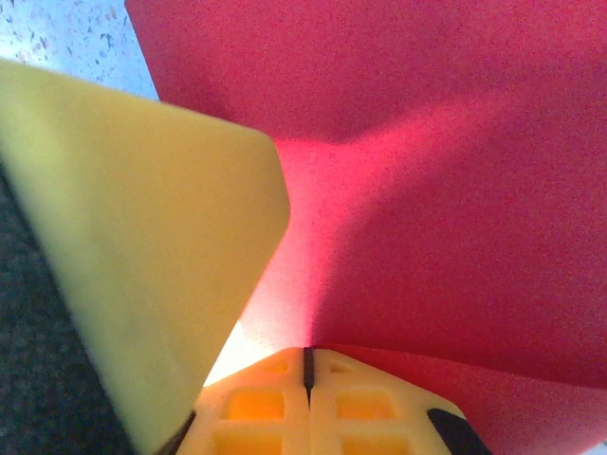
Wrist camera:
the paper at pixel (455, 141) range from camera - 6 cm
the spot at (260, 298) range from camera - 10 cm
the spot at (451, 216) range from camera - 7 cm
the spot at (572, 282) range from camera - 6 cm
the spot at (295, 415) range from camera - 6 cm
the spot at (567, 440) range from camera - 7 cm
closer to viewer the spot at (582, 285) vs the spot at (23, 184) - the spot at (23, 184)
